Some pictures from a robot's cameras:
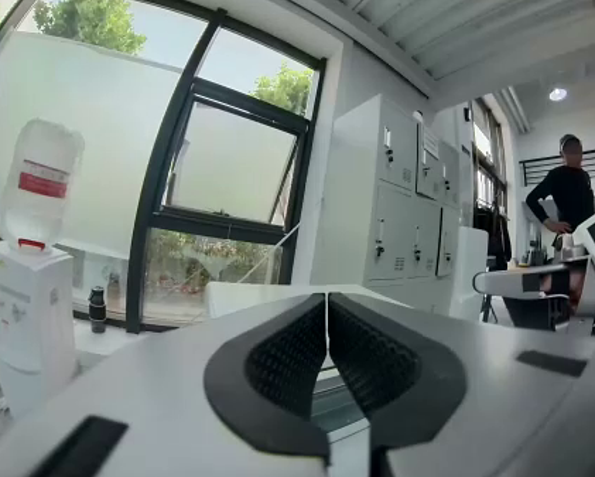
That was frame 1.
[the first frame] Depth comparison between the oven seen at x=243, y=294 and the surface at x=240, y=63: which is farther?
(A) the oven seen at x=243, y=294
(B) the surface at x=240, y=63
B
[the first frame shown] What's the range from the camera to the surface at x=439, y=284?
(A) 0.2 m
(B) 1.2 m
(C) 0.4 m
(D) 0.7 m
B
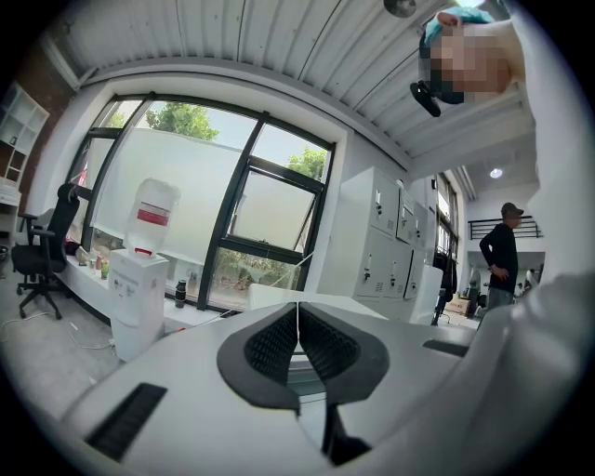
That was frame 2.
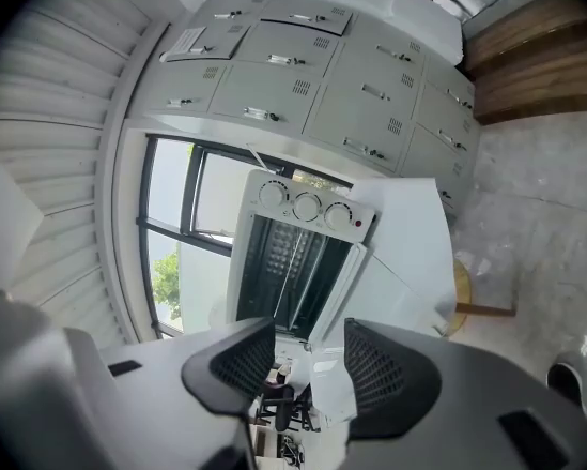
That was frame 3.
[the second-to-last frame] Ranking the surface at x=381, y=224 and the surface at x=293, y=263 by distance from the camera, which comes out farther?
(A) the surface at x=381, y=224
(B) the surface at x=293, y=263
B
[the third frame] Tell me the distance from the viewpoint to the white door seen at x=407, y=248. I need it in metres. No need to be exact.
0.2 m
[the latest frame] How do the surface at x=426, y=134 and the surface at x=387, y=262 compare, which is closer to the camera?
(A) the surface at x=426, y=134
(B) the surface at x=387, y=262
B
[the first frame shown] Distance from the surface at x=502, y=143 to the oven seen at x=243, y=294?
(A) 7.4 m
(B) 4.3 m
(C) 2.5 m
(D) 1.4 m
A
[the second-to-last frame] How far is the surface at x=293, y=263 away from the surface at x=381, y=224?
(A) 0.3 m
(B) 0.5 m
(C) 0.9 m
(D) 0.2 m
C
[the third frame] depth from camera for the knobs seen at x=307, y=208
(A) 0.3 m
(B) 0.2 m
A
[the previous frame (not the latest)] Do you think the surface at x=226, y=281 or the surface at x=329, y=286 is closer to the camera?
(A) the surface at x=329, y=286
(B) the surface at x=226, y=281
A
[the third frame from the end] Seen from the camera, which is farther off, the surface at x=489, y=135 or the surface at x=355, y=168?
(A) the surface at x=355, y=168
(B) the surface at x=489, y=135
B
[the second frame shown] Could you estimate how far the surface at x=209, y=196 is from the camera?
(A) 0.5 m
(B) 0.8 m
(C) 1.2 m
C
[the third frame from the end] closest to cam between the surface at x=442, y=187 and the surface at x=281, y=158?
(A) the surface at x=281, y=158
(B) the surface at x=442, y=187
B
